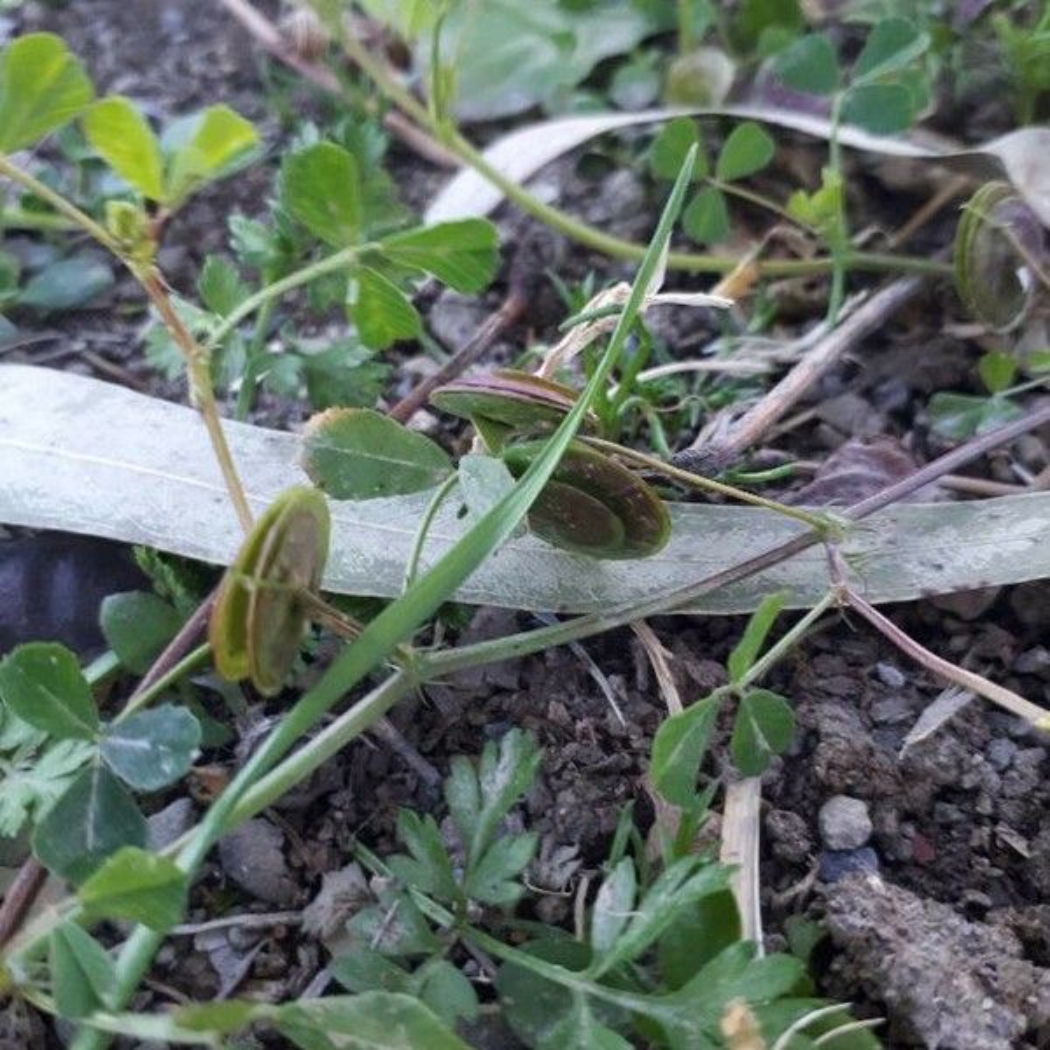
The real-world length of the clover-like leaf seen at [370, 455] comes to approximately one centimetre.
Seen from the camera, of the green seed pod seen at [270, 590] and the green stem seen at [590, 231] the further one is the green stem.
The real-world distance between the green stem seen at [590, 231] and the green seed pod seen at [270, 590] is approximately seven centimetres.
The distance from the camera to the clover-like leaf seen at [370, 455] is sixteen centimetres.
